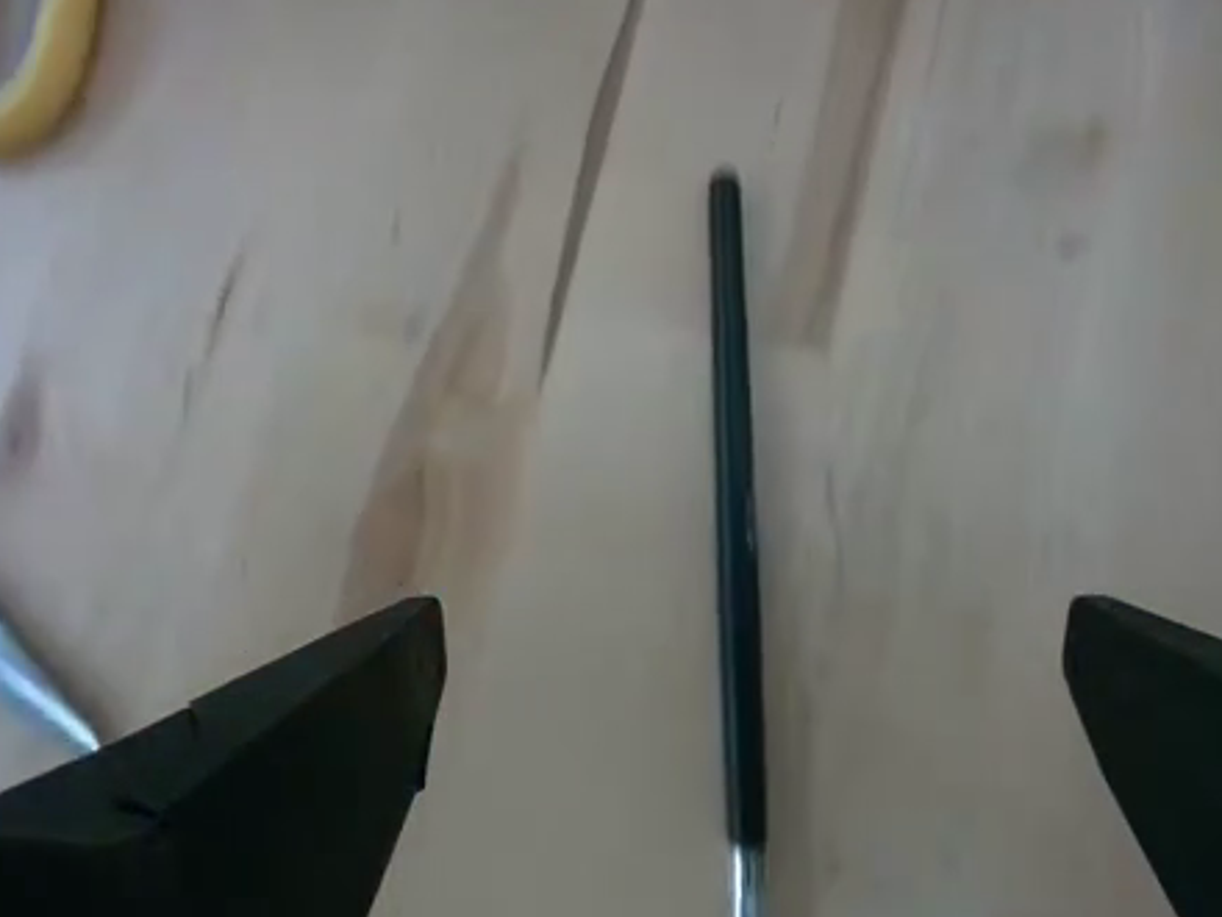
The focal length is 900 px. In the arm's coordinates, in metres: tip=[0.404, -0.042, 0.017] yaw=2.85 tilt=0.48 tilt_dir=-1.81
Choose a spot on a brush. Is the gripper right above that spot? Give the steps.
Brush: at (734, 532)
Where the gripper would land: (748, 620)
Offset right in the image ≈ -0.002 m
Offset up in the image ≈ 0.014 m
Image right, in the arm's axes = (cos(yaw), sin(yaw)) = (cos(2.85), sin(2.85)) = (-0.958, 0.287)
Image up, in the arm's axes = (-sin(yaw), cos(yaw)) = (-0.287, -0.958)
Move = offset right · image right + offset up · image up = -0.002 · (-0.958, 0.287) + 0.014 · (-0.287, -0.958) = (-0.002, -0.014) m
Target = tip + move = (0.404, -0.042) + (-0.002, -0.014) = (0.402, -0.056) m
Length of the move = √((-0.002)² + (-0.014)²) = 0.014 m
Lined up (within 0.02 m)? 0.014 < 0.02, so yes
